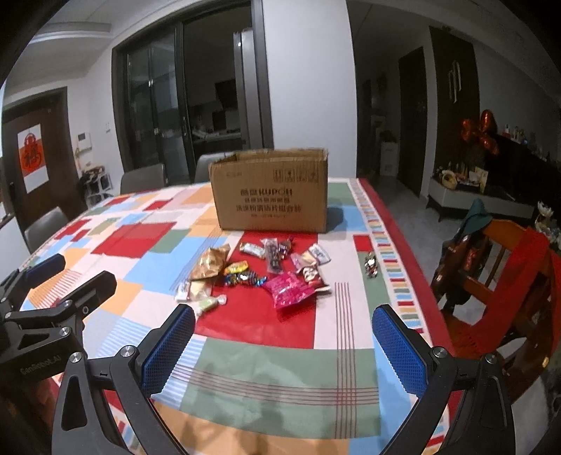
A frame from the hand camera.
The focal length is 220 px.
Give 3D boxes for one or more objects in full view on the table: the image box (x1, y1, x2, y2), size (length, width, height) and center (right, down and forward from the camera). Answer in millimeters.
pink snack packet: [262, 271, 315, 310]; [53, 50, 28]; [11, 86, 279] mm

